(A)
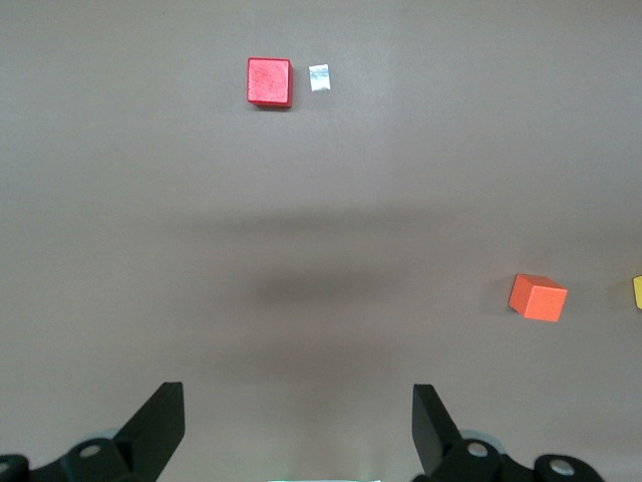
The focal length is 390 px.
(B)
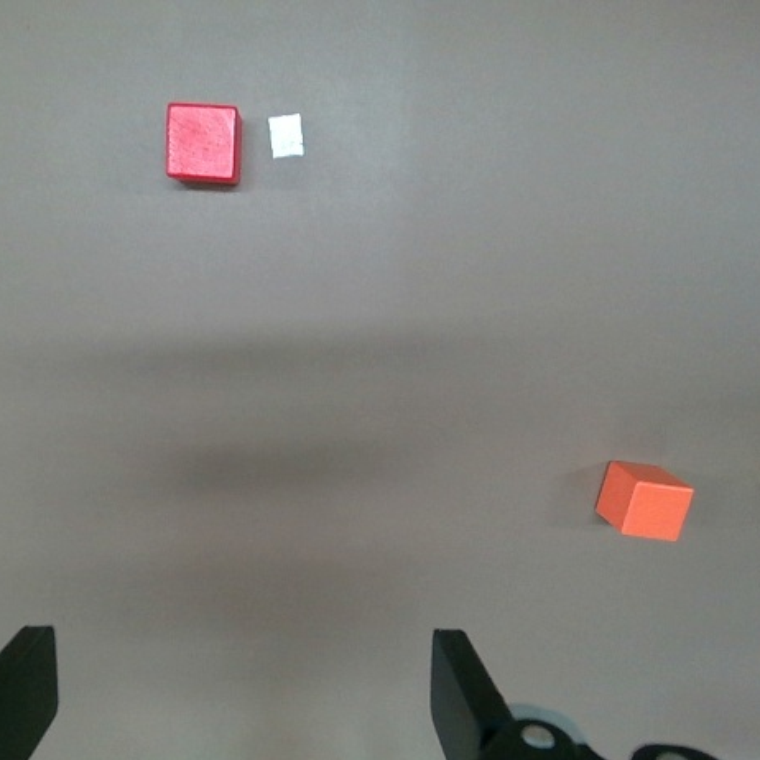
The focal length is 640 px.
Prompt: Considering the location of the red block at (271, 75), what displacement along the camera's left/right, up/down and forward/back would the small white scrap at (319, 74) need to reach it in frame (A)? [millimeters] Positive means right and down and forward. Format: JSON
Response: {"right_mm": -55, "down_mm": 21, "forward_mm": -45}

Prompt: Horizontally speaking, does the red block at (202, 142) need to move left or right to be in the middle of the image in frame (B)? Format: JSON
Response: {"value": "right"}

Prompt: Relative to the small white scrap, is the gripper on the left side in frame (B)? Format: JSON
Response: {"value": true}

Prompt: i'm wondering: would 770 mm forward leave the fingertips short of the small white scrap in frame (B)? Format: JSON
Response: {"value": false}

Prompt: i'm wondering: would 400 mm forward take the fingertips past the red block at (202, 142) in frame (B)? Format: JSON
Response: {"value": true}

